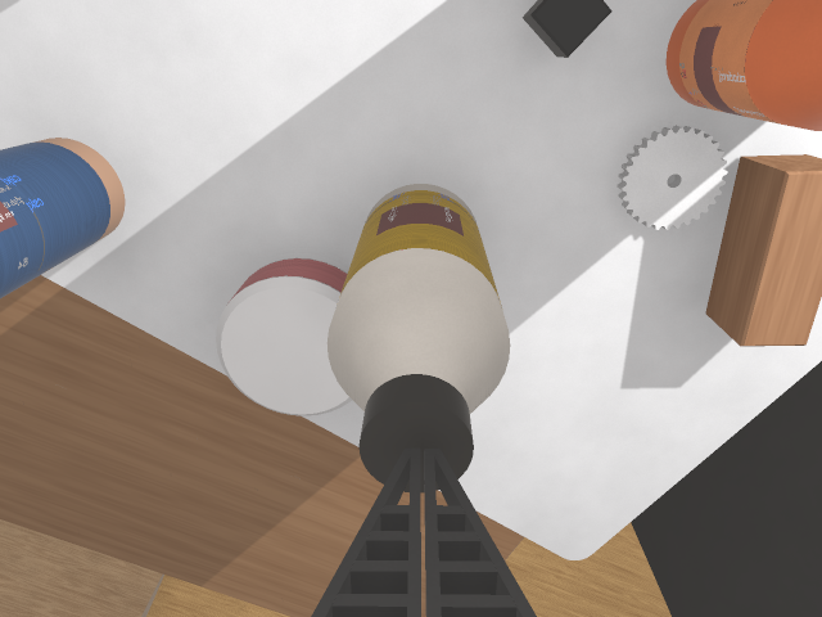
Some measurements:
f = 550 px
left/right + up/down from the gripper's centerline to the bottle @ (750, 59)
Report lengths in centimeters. right by 11.3, then up by 9.3
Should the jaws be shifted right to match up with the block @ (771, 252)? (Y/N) Y
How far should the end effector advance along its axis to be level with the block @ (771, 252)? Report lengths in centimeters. 13.1
